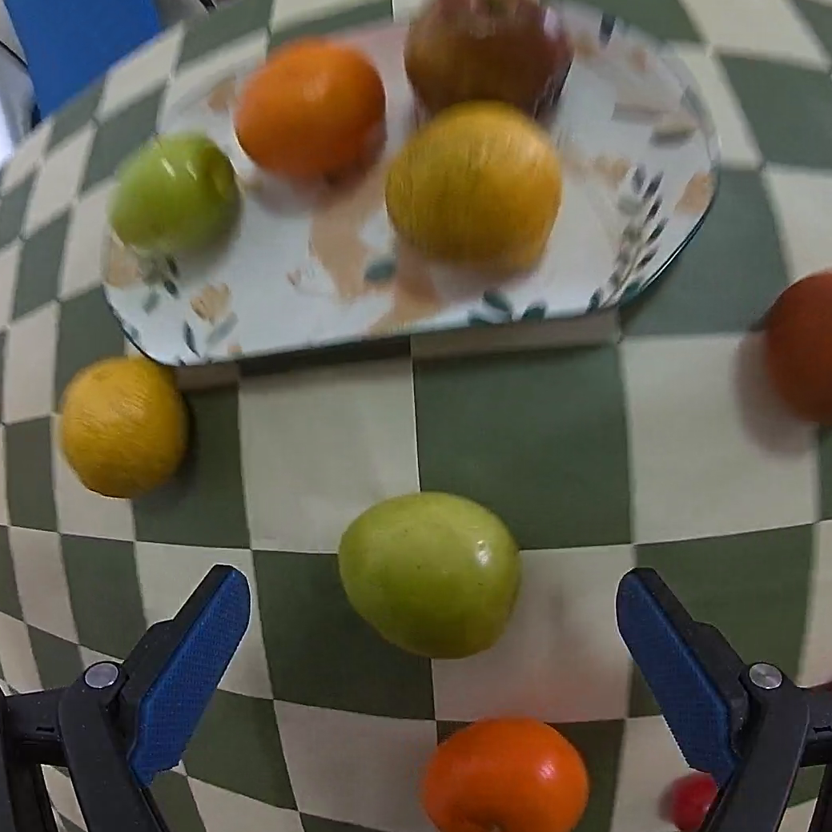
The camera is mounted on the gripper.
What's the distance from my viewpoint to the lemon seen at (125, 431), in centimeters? 17.0
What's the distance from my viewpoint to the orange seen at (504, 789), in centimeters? 13.5
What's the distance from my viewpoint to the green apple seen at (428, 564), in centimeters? 14.1
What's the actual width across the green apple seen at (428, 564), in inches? 2.3
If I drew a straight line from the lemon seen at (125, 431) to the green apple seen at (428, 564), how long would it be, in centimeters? 13.0
